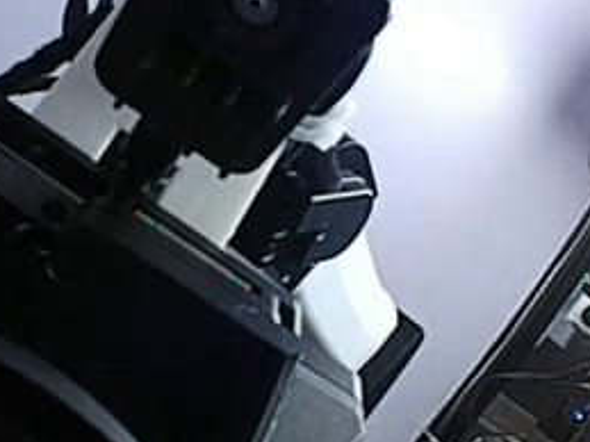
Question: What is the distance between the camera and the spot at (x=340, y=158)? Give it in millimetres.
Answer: Relative to the camera, the spot at (x=340, y=158) sits at a depth of 287 millimetres.

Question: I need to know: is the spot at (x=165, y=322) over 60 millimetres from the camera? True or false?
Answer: true

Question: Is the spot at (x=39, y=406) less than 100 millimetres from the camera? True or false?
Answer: true

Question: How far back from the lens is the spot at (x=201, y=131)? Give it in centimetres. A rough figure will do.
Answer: The camera sees the spot at (x=201, y=131) at a depth of 14 centimetres.

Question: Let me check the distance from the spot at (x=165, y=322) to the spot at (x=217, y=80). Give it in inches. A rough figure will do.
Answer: The spot at (x=165, y=322) and the spot at (x=217, y=80) sit about 2 inches from each other.

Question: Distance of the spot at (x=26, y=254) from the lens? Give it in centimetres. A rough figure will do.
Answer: The distance between the lens and the spot at (x=26, y=254) is 15 centimetres.

